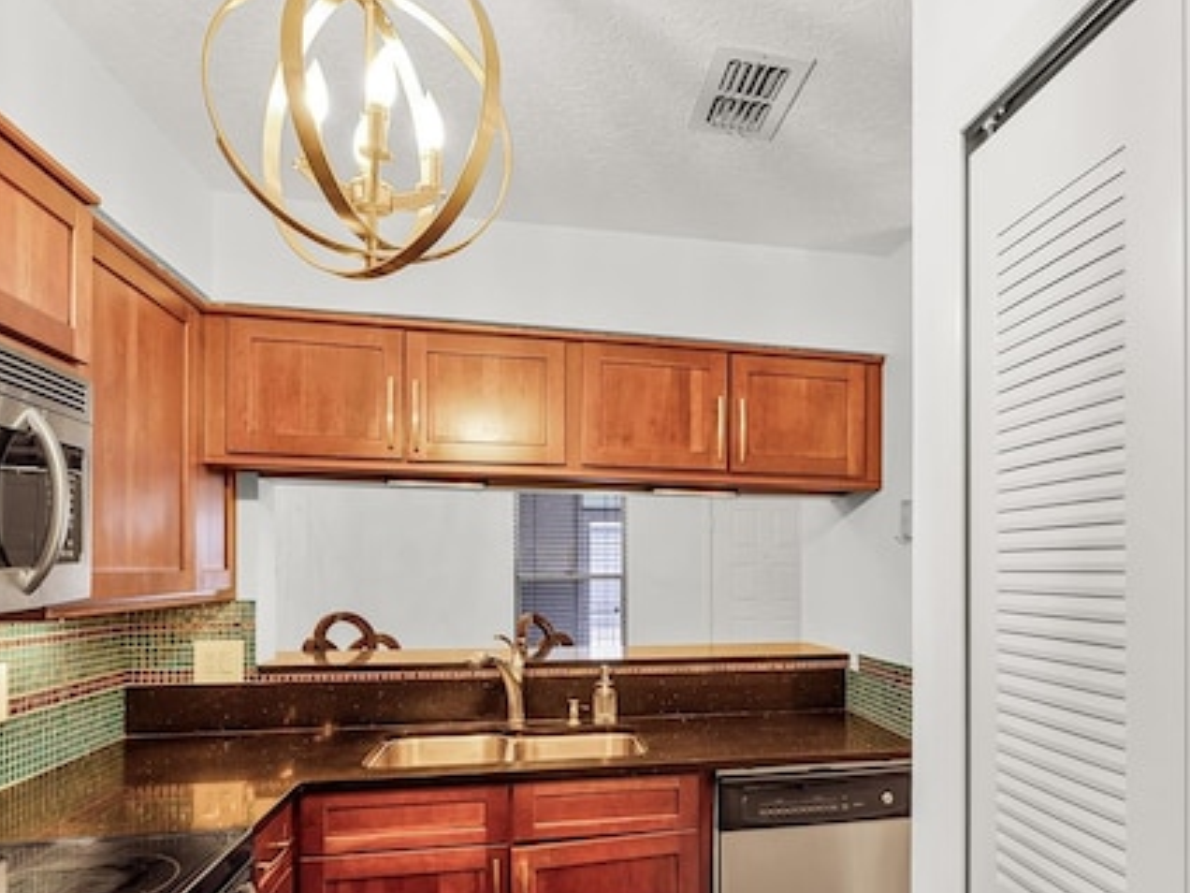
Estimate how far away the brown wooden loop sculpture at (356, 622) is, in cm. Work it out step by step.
Endpoints: (300, 649), (400, 644)
Physical size ~ 32.9 cm
Size in pixels = sqrt((400 - 300)**2 + (649 - 644)**2) = 100 px
Focal length ~ 920 px
Distance = focal length * physical size / size in pixels = 920 * 32.9 / 100 = 302.7 cm
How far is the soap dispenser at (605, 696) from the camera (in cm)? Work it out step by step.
Endpoints: (605, 665), (605, 726)
Physical size ~ 19.8 cm
Size in pixels = 726 - 665 = 61 px
Distance = focal length * physical size / size in pixels = 920 * 19.8 / 61 = 298.6 cm
